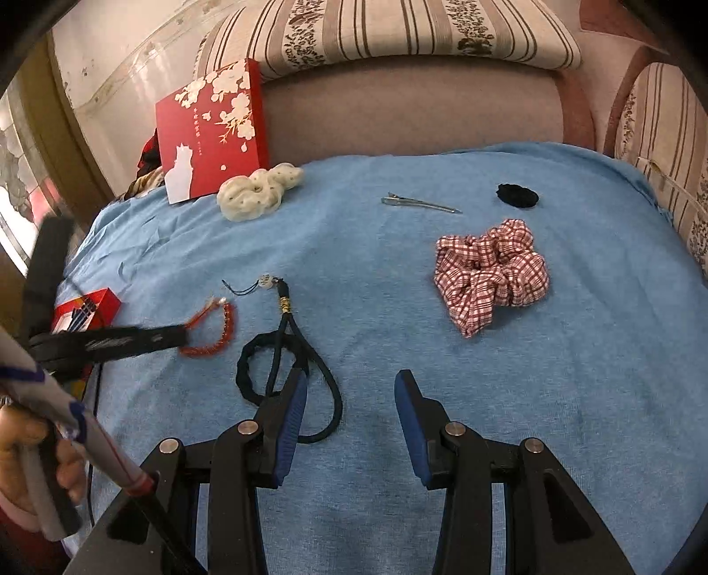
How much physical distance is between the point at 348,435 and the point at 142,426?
0.176 meters

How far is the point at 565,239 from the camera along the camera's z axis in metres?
0.194

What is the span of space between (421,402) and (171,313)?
0.830 feet

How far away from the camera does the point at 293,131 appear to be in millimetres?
417

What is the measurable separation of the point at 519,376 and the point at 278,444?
0.477 ft

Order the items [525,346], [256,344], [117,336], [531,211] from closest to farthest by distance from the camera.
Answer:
[117,336]
[525,346]
[256,344]
[531,211]

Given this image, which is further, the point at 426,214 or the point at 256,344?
the point at 426,214

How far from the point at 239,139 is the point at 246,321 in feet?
1.088

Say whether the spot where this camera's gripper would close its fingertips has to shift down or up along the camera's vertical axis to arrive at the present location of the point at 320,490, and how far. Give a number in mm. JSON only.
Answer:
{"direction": "down", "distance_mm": 67}

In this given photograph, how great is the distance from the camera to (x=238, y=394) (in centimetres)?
17.2

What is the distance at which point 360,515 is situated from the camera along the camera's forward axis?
0.367 ft

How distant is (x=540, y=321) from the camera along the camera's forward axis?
0.157m

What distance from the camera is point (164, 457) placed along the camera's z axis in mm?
54

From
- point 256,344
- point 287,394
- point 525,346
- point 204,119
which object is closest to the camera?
point 287,394

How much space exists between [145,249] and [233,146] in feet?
0.738

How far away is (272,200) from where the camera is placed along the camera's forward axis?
12.40 inches

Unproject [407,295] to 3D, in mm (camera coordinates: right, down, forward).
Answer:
(43, -7, 199)

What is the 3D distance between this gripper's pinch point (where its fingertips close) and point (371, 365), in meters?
0.044

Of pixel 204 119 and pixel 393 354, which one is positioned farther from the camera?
pixel 204 119

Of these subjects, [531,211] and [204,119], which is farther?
[204,119]

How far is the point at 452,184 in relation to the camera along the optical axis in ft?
0.947

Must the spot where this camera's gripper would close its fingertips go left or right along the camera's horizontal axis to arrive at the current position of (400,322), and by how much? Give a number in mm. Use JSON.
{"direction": "right", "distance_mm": 34}

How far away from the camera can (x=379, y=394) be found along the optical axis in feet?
0.518

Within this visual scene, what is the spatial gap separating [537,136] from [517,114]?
5.2 cm

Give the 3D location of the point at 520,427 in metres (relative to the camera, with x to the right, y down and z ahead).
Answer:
(0.098, 0.070, 0.122)

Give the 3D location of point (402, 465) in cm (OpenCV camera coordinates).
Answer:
(2.9, 8.8, 12.7)

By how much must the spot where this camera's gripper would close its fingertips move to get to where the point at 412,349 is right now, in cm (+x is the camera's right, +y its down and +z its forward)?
(4.0, -0.7, 4.3)
